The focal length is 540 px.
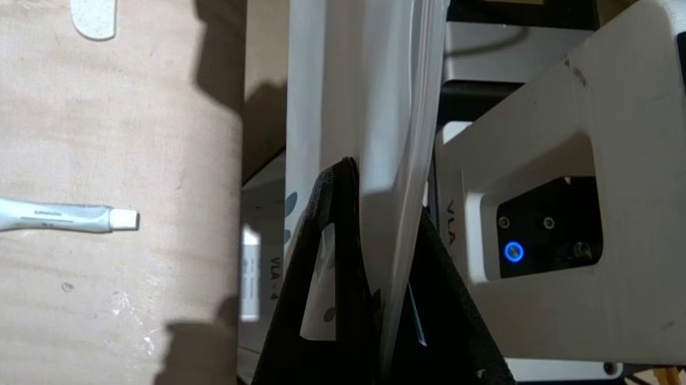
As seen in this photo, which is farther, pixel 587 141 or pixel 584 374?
pixel 584 374

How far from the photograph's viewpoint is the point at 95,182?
0.862 feet

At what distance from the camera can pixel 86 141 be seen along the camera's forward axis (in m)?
0.27

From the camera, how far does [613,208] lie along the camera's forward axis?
0.22 metres

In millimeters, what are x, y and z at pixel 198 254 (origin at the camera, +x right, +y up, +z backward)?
(-73, -32, -271)

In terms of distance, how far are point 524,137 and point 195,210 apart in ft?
0.59

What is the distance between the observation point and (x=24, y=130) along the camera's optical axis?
10.24 inches

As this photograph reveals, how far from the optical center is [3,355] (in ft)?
0.77

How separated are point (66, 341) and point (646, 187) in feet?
0.84

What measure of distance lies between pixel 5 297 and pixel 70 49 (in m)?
0.13

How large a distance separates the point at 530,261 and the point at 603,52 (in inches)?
8.94

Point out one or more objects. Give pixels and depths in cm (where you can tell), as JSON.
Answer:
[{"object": "small grey-white tube", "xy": [58, 215], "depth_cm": 24.9}, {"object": "sheet", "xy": [381, 99]}]

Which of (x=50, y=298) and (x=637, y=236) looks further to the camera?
(x=50, y=298)

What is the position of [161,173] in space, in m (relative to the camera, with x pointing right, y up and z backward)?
(-0.093, 0.009, -0.272)

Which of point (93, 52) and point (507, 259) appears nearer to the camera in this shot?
point (93, 52)

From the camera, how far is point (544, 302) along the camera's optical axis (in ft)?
0.90

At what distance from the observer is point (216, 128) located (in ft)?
0.95

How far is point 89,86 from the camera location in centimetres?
27.3
